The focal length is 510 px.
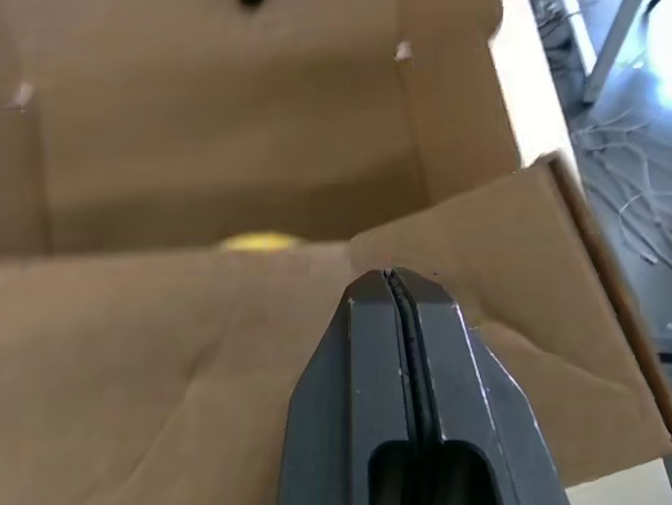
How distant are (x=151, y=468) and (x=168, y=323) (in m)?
0.03

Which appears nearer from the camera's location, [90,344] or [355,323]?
[355,323]

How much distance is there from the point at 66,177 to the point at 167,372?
0.19 meters

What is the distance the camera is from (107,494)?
90 millimetres

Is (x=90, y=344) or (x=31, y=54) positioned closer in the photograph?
(x=90, y=344)

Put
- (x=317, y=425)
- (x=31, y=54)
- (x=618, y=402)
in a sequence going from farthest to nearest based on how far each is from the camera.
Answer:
1. (x=31, y=54)
2. (x=618, y=402)
3. (x=317, y=425)

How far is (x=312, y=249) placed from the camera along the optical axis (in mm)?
114

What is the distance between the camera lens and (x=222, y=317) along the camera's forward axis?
103 mm

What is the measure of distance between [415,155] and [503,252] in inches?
6.11

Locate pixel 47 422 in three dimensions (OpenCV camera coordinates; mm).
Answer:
(-54, 32, 96)

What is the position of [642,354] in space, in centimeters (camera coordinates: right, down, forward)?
(5.7, 1.9, 9.2)

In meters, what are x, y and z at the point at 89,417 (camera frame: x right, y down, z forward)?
(-0.046, 0.031, 0.095)

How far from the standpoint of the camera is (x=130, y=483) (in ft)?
0.30

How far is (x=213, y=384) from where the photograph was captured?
97mm

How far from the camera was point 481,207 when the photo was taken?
114 mm

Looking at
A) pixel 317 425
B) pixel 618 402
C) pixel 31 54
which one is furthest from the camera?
pixel 31 54

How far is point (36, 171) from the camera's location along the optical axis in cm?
24.8

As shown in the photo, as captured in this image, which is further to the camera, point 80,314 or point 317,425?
point 80,314

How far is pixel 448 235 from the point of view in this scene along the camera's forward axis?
0.11 meters

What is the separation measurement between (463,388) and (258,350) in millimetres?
48

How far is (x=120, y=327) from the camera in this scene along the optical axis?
10.3 centimetres

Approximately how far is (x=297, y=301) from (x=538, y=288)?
1.89 inches
